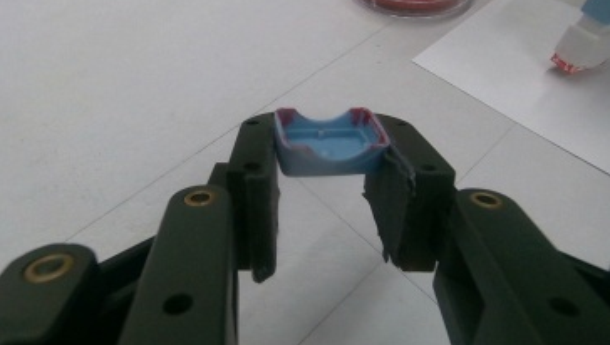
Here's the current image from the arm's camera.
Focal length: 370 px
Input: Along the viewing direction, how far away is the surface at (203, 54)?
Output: 208 millimetres
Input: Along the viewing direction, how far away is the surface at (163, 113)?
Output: 183 millimetres
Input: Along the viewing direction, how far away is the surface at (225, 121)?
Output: 178 millimetres
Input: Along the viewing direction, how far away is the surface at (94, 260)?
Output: 59 millimetres
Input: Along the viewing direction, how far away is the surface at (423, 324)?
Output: 124 millimetres
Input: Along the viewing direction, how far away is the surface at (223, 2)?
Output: 237 millimetres
